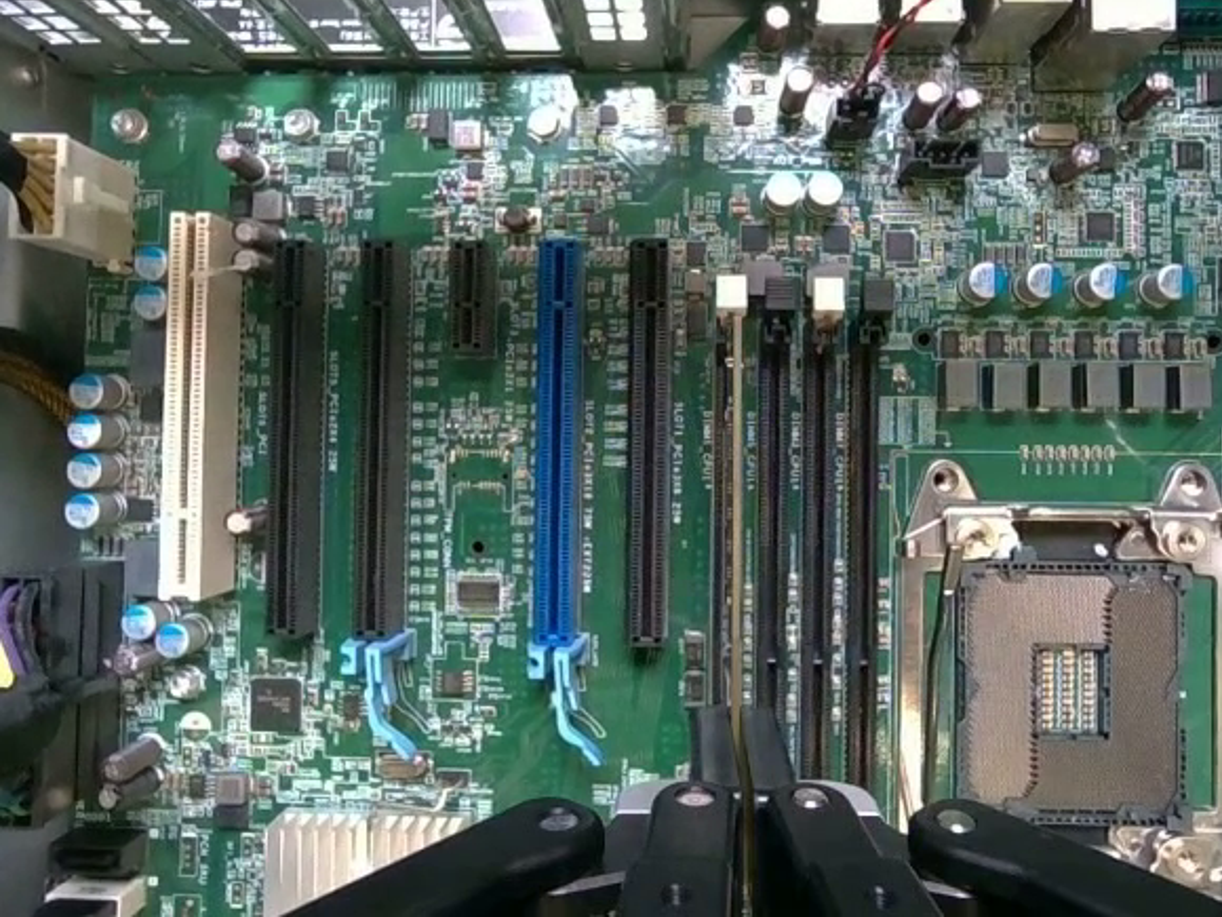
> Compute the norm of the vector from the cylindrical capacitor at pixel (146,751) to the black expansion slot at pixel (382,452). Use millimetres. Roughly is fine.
88
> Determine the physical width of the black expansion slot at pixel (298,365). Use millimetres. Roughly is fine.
11
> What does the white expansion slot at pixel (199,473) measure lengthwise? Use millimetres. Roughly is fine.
85
